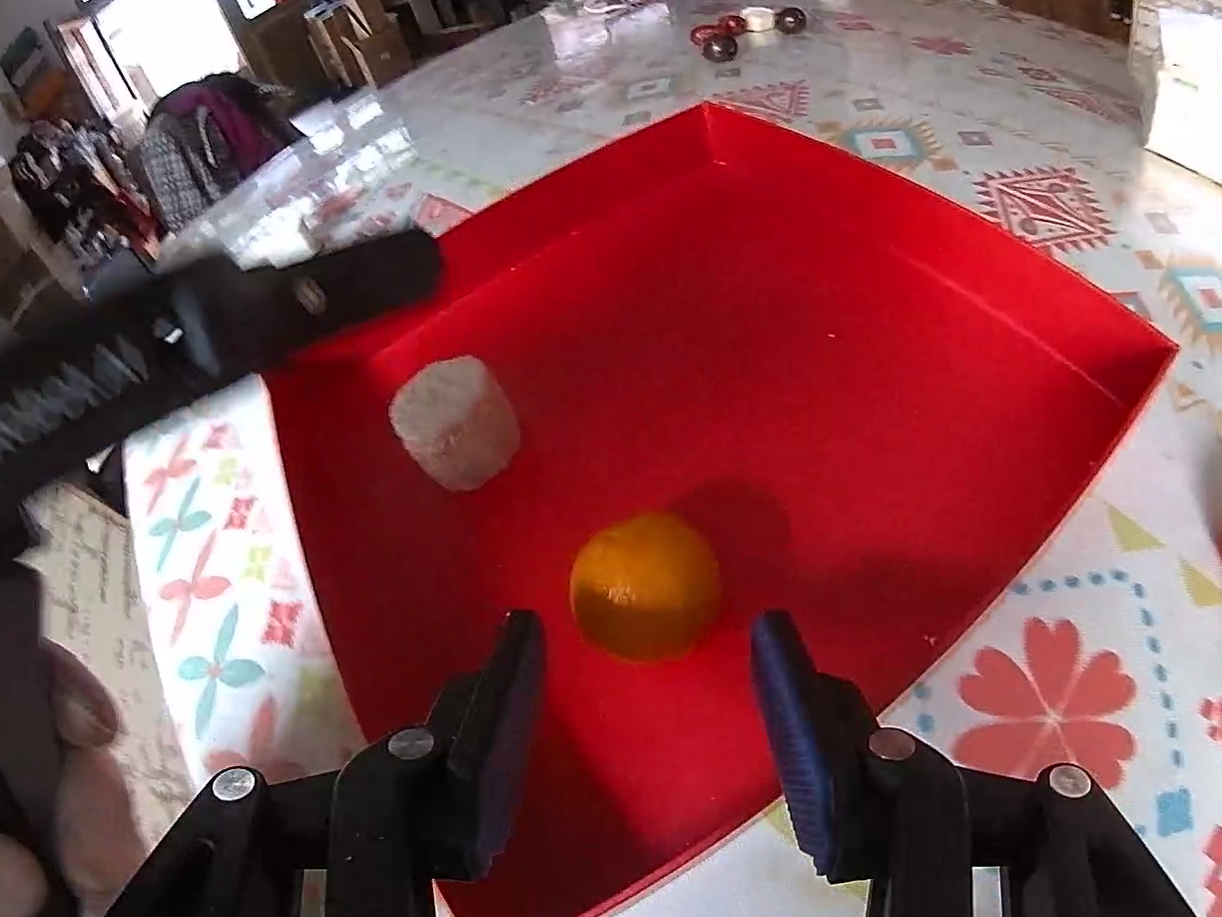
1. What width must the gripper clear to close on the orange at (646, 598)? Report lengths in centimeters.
3 centimeters
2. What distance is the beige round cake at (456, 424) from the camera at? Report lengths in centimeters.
17 centimeters
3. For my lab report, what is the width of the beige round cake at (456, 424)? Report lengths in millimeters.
35 millimeters
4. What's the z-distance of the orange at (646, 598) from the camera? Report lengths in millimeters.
129 millimeters
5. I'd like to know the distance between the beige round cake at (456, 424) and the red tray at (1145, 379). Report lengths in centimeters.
21 centimeters
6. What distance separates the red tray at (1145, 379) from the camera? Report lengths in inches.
6 inches
